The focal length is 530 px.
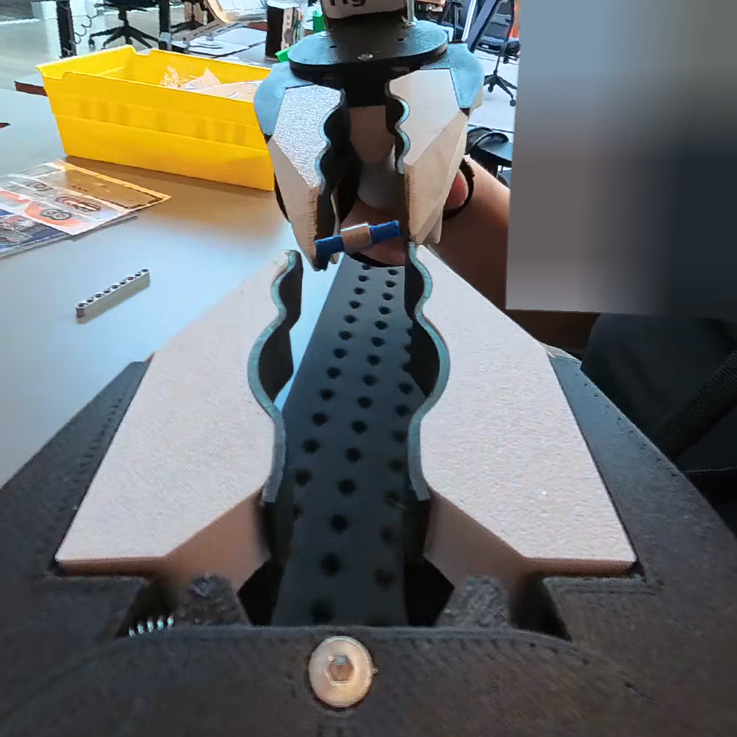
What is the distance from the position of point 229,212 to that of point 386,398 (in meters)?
0.333

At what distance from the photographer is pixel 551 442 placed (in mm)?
81

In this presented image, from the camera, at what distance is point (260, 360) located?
0.096m

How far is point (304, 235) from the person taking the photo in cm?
15.8

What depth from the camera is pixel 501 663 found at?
55mm

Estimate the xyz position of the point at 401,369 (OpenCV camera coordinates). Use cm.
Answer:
(2.2, -0.3, 35.8)

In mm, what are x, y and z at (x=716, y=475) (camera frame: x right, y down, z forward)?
(123, 36, 198)

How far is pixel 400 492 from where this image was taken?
0.929 ft

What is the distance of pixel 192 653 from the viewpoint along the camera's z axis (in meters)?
0.055

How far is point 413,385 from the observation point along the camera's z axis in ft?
1.139

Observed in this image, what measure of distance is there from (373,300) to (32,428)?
242mm

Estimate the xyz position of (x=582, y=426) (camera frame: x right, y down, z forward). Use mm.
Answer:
(32, 8, 83)

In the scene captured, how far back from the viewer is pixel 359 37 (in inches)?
8.95

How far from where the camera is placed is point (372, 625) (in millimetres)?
231
